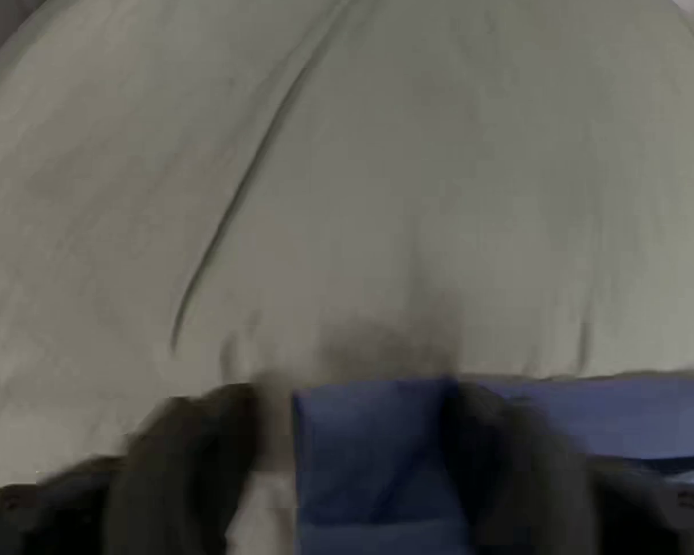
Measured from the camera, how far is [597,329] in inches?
4.10

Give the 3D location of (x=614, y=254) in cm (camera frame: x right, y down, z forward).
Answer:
(11.8, -0.8, 11.2)

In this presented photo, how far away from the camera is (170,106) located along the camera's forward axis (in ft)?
0.43

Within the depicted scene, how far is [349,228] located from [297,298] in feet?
0.10

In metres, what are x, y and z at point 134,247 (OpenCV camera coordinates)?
(-0.084, -0.010, 0.112)

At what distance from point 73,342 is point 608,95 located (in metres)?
0.31

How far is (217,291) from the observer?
0.11 m

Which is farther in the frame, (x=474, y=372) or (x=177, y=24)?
(x=177, y=24)

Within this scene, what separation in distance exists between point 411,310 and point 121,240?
0.12m

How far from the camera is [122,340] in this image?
10.2 centimetres

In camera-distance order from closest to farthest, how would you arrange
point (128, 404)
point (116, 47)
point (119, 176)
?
point (128, 404) → point (119, 176) → point (116, 47)

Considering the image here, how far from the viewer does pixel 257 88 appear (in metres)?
0.13

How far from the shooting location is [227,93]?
13.2 cm

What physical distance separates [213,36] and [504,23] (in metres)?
0.19

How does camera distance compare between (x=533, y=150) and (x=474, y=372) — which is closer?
(x=474, y=372)

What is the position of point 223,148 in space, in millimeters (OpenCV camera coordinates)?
(-52, -53, 123)

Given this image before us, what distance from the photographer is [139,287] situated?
0.11 m

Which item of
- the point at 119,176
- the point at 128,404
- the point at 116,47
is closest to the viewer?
the point at 128,404

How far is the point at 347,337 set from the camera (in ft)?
0.34

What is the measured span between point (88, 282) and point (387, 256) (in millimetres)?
121

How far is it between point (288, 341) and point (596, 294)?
4.75 inches

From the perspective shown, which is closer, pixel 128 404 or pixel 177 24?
pixel 128 404

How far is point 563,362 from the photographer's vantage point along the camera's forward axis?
0.332 ft
